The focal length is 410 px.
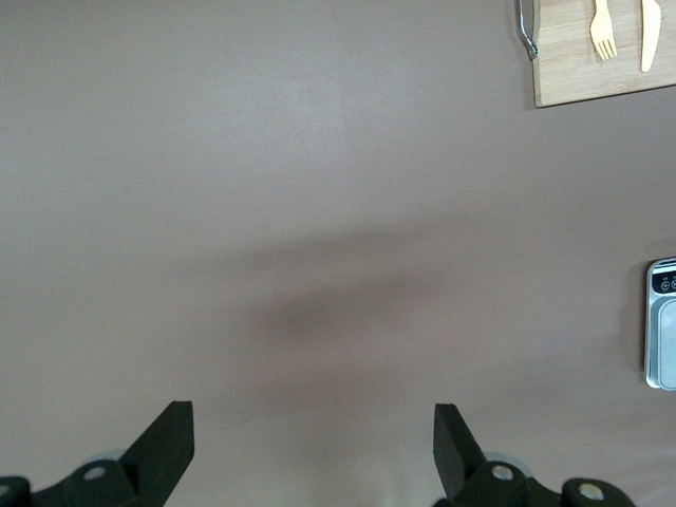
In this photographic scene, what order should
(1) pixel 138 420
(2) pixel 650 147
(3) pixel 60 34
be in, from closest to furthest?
(3) pixel 60 34
(2) pixel 650 147
(1) pixel 138 420

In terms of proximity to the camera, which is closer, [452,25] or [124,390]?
[452,25]

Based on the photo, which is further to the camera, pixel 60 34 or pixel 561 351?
pixel 561 351

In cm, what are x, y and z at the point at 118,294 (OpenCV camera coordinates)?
(-30.8, 5.0, 56.4)

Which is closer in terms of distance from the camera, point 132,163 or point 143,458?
point 143,458

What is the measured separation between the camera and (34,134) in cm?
51.2

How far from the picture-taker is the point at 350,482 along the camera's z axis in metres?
0.652

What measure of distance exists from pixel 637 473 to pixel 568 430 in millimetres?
154

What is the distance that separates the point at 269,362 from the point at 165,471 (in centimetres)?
48.1

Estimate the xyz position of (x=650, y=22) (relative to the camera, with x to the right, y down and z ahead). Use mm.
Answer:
(384, -293, 507)

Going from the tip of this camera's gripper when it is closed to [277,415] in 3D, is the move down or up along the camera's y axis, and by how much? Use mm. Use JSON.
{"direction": "down", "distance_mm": 176}

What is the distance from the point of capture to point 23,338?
0.572 meters

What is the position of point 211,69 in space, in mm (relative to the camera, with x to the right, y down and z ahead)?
(-161, -235, 505)

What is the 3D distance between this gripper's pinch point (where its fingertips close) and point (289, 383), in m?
0.465

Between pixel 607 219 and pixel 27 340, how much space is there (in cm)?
83.7

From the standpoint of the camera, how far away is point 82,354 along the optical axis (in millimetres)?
582

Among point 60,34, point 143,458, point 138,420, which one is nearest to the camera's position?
point 143,458

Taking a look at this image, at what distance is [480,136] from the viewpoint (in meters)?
0.540

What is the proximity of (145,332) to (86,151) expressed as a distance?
0.253 metres

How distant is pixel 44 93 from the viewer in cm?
50.2

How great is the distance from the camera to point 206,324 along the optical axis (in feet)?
1.905

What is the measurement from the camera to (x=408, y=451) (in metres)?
0.644

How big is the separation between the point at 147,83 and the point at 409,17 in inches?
13.19

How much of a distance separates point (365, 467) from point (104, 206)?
21.46 inches

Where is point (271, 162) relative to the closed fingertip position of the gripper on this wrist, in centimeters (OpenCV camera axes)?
(-8.0, -18.8, 37.0)

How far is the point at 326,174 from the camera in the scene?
54.2 cm

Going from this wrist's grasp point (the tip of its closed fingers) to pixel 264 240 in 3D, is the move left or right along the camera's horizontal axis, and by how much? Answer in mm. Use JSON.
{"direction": "left", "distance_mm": 94}
